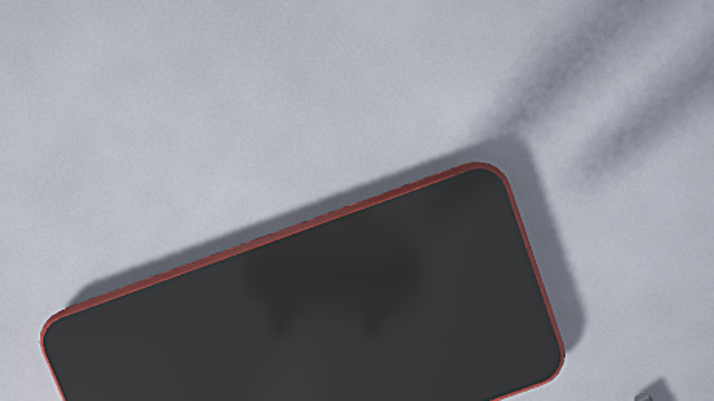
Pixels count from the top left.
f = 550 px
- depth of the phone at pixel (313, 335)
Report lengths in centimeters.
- It's roughly 17.2 cm from the lens.
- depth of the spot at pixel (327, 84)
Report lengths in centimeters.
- It's roughly 17.4 cm from the lens.
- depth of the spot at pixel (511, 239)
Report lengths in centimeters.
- It's roughly 17.0 cm from the lens.
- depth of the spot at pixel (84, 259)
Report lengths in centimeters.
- It's roughly 17.8 cm from the lens.
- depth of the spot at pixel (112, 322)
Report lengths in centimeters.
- It's roughly 17.1 cm from the lens.
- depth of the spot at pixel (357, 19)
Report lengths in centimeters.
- It's roughly 17.2 cm from the lens.
